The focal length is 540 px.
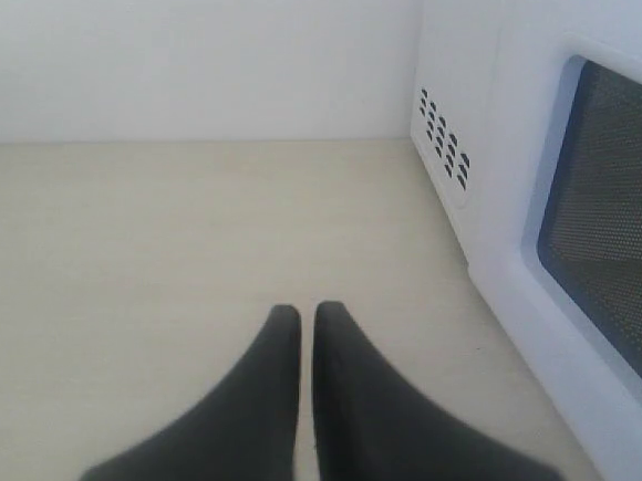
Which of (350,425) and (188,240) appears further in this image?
(188,240)

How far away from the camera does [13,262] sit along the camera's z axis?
45.0 cm

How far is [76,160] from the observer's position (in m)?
0.61

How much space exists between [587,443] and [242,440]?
30.5 centimetres

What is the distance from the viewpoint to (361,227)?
50.1 centimetres

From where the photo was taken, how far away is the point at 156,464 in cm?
5.7

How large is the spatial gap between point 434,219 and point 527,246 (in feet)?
0.51

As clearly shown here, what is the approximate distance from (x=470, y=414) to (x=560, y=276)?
0.10 m

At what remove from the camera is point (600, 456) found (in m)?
0.30

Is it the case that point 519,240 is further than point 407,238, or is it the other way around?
point 407,238

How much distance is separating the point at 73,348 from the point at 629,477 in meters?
0.34

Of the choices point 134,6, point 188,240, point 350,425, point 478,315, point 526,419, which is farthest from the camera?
point 134,6

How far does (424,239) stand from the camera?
1.593 feet

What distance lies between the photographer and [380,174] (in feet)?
1.93

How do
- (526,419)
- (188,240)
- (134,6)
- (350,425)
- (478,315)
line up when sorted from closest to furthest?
1. (350,425)
2. (526,419)
3. (478,315)
4. (188,240)
5. (134,6)

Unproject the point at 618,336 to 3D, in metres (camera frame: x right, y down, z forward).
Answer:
(0.149, 0.048, 0.283)

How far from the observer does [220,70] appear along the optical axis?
23.43 inches

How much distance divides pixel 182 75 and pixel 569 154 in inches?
16.98

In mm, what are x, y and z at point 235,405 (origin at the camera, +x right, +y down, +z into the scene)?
(-12, 22, 75)

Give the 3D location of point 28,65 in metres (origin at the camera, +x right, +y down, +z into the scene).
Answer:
(-0.318, -0.190, 0.583)

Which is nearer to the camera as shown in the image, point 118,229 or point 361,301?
point 361,301

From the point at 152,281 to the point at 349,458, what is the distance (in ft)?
1.29

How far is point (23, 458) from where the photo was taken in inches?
11.98
